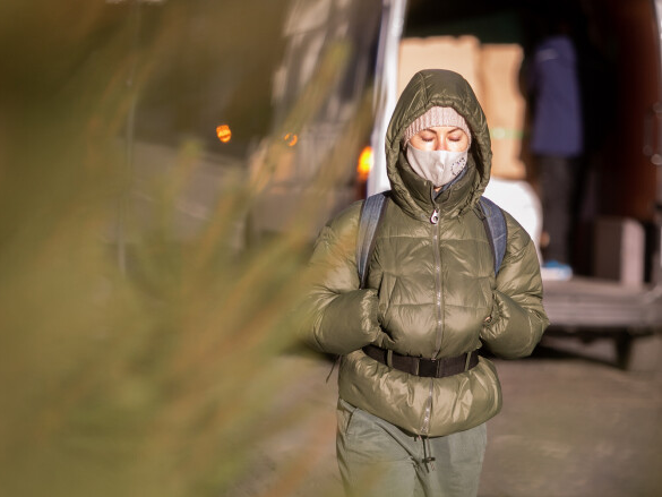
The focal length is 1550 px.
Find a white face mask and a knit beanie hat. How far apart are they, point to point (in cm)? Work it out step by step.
White face mask: pixel (436, 164), depth ~ 381.0 cm
Knit beanie hat: pixel (438, 120), depth ~ 383.8 cm
Offset in the image plane ~ 11.1 cm
Depth offset = 383.8 - 381.0 = 2.8 cm
Straight-line distance = sqrt(offset in the image plane**2 + depth offset**2) = sqrt(11.1**2 + 2.8**2) = 11.4 cm
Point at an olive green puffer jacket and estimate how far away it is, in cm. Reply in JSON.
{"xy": [427, 284], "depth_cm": 379.7}
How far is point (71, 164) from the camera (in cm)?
230.7
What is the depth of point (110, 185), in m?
2.33
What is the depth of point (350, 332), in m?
3.73
